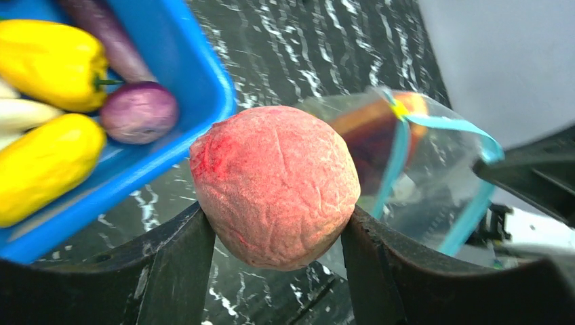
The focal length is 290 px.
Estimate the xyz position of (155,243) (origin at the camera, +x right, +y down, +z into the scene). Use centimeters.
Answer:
(-3.7, 2.3, 8.5)

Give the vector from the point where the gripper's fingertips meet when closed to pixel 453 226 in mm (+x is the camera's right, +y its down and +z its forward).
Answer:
(149, 34, 99)

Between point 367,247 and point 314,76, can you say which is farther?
point 314,76

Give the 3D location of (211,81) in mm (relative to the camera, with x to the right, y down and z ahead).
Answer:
(-65, -77, 268)

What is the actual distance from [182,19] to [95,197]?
0.533 feet

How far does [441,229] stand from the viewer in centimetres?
25.3

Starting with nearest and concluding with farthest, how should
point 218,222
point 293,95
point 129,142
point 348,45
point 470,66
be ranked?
point 218,222, point 129,142, point 293,95, point 348,45, point 470,66

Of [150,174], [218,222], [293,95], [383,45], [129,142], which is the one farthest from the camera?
[383,45]

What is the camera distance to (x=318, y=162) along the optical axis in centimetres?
10.8

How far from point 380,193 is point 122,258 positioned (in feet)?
0.68

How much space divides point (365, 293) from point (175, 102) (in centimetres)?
29.9

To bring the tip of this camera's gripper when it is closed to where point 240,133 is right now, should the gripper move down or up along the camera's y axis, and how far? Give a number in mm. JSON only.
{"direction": "up", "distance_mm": 31}

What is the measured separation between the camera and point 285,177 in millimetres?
106

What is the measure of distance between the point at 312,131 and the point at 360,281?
65 mm

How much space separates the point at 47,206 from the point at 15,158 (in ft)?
0.17

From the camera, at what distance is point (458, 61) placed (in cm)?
70.6

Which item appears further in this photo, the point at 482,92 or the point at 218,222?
the point at 482,92

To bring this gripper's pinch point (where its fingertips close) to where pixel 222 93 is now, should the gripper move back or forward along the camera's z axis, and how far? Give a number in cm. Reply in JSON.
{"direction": "forward", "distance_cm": 12.0}

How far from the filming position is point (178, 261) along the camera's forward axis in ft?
0.22

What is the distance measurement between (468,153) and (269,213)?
0.650 ft

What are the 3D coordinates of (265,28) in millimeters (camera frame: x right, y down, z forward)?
(-26, -209, 446)

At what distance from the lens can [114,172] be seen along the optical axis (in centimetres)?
28.6

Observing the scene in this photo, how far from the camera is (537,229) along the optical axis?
484 mm

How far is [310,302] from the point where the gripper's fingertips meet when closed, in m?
0.37

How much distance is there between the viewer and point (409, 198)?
256 mm

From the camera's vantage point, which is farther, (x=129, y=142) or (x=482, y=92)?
(x=482, y=92)

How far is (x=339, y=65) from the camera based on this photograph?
525 millimetres
